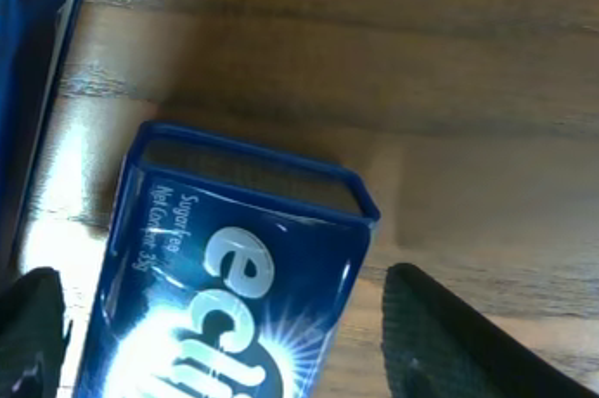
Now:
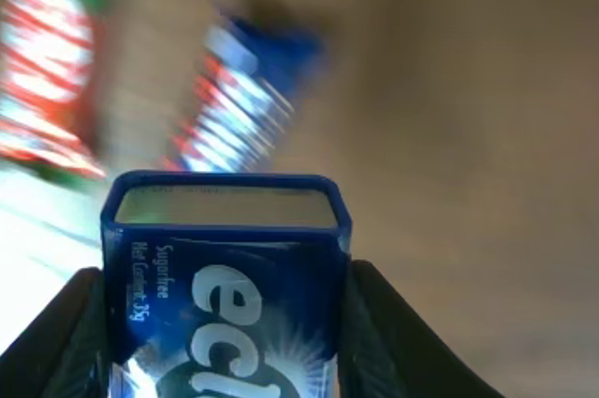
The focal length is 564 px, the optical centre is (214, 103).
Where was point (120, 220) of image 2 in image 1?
on the gripper
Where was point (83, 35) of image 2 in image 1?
out of view
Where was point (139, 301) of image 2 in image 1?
moved
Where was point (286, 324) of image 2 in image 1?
moved
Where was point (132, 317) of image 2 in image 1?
moved
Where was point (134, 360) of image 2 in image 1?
moved
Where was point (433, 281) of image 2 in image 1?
[531, 161]
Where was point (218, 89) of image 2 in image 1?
out of view
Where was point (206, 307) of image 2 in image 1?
moved
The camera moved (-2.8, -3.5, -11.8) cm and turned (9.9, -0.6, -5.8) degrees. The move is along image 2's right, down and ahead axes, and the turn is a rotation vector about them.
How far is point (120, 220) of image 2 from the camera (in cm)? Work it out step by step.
Match in image 1: it moves with the camera, so can't triangulate
Depth ≈ 8.4 cm
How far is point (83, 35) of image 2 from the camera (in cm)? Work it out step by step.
Match in image 1: out of view, so can't triangulate
Depth ≈ 19.9 cm
